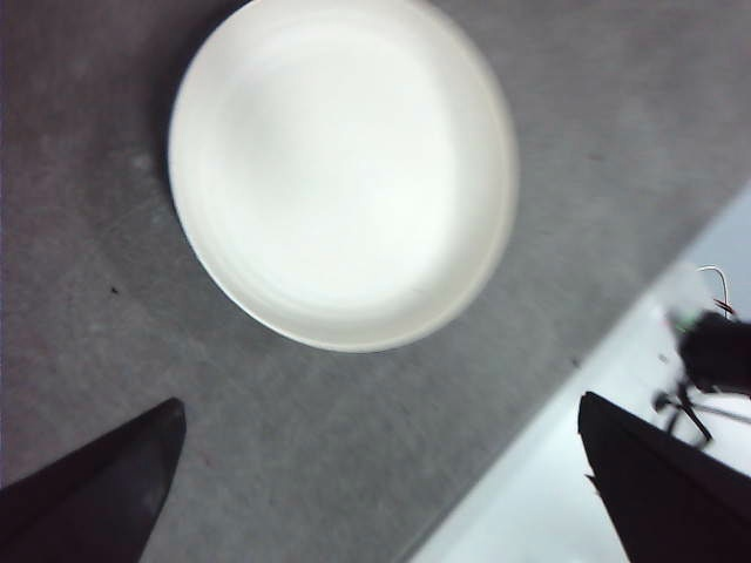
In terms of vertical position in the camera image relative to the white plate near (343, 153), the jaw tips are further down.
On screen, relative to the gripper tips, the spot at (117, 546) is lower.
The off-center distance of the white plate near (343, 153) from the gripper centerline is 26 mm left.
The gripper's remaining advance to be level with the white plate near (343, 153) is 228 mm.
